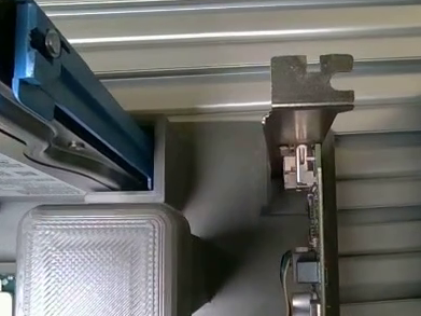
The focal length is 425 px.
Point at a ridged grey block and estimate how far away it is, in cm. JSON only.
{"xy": [98, 287], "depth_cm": 7.0}
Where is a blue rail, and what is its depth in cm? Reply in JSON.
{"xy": [87, 100], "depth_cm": 11.7}
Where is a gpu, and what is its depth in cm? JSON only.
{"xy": [320, 271], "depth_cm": 13.5}
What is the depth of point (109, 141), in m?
0.137
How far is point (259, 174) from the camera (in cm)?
21.7
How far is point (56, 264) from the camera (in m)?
0.071
